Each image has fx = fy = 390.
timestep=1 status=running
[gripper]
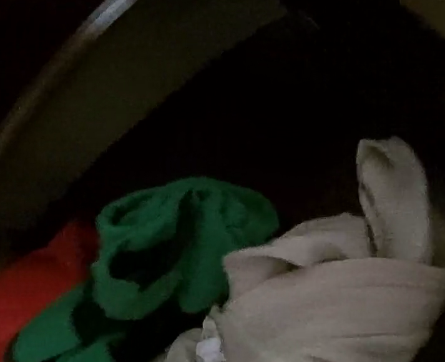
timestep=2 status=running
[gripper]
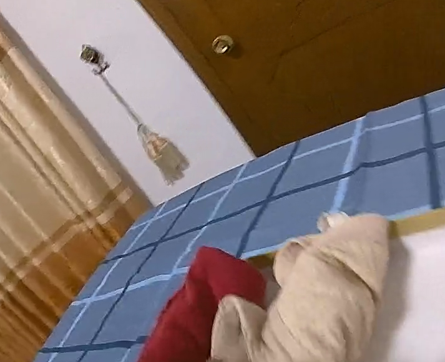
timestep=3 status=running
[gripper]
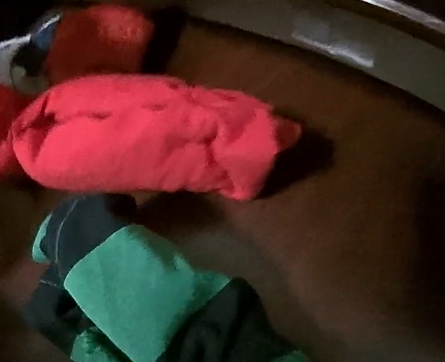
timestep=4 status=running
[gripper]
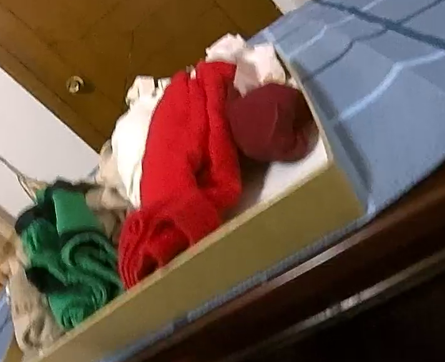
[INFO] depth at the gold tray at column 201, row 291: 16.1 cm
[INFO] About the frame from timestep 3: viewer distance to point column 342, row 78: 19.1 cm
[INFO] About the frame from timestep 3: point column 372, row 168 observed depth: 16.9 cm
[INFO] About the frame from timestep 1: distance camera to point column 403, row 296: 8.0 cm
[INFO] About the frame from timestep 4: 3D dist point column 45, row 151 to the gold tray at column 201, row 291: 135.0 cm
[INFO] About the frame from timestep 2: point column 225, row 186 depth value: 61.7 cm
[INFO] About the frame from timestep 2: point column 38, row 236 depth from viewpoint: 147.2 cm
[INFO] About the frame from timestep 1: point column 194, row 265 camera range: 12.0 cm
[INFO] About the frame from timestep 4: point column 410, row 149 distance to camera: 14.7 cm
